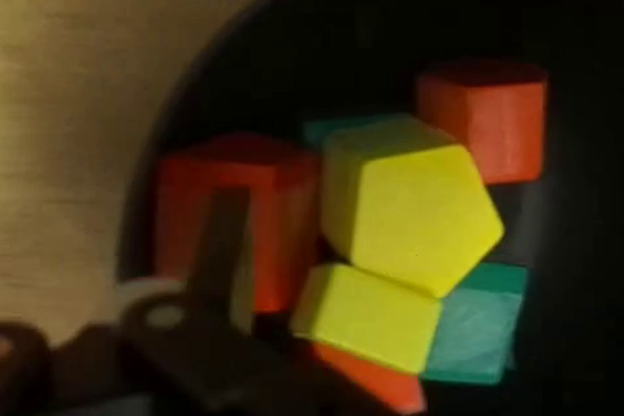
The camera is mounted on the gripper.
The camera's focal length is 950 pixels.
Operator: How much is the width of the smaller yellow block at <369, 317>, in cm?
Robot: 1.9
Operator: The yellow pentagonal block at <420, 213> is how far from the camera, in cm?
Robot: 22.4
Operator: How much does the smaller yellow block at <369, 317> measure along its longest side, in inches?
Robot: 1.3
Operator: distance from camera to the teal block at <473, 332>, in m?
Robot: 0.246
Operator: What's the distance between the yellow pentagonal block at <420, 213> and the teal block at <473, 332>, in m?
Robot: 0.041
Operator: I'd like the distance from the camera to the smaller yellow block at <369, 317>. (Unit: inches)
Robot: 8.7
